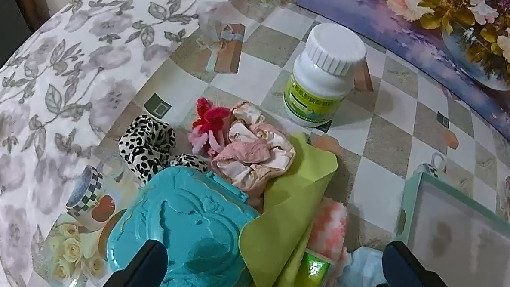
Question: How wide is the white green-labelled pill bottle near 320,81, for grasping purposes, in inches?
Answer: 2.2 in

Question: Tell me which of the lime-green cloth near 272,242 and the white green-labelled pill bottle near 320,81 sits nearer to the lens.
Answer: the lime-green cloth

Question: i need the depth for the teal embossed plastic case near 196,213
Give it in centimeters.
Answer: 13.9 cm

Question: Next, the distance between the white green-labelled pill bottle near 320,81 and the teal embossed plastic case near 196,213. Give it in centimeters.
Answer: 14.9 cm

